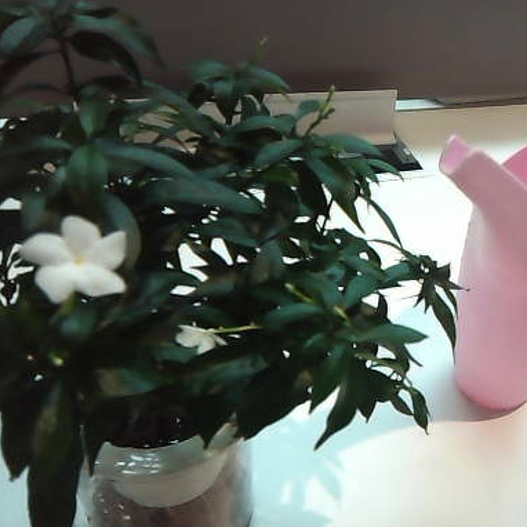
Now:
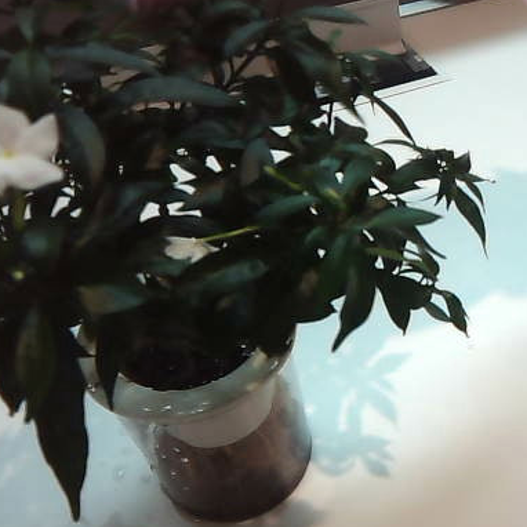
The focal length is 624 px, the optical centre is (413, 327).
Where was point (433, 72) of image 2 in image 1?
[419, 166]
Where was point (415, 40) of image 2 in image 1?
[406, 134]
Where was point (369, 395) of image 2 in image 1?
[317, 470]
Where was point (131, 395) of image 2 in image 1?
hidden
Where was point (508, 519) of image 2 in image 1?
out of view
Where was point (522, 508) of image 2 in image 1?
out of view
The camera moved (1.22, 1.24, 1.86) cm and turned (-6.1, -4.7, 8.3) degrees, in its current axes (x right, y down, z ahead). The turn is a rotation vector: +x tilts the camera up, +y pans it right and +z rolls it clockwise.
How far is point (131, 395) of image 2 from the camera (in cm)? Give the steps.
In image 1: hidden, so can't triangulate
Depth ≈ 30.2 cm
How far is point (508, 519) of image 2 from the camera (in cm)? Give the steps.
In image 1: out of view, so can't triangulate
Depth ≈ 40.8 cm
